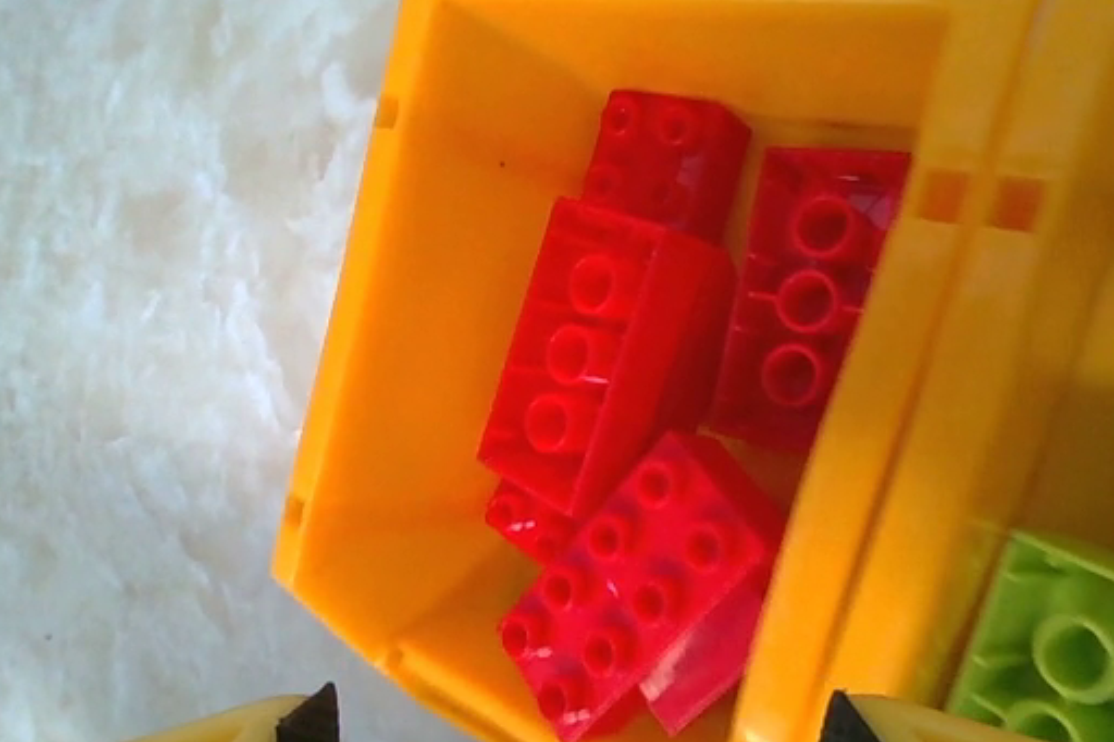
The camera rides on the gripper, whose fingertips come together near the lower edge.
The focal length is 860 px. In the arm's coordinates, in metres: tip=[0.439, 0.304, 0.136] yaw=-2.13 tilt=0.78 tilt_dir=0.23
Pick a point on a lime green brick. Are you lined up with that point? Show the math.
Lime green brick: at (1102, 656)
Going straight down, the gripper lands at: (748, 662)
Error right in the picture ≈ 0.044 m
Error up in the picture ≈ -0.002 m
Picture right, in the arm's axes = (cos(yaw), sin(yaw)) = (cos(-2.13), sin(-2.13)) = (-0.531, -0.848)
Picture up, in the arm's axes = (-sin(yaw), cos(yaw)) = (0.848, -0.531)
Move = error right · picture right + error up · picture up = 0.044 · (-0.531, -0.848) + (-0.002) · (0.848, -0.531) = (-0.025, -0.036) m
Goal = tip + move = (0.439, 0.304) + (-0.025, -0.036) = (0.414, 0.268) m
Length of the move = √((-0.025)² + (-0.036)²) = 0.044 m
Lined up (within 0.02 m)? 0.044 ≥ 0.02, so no
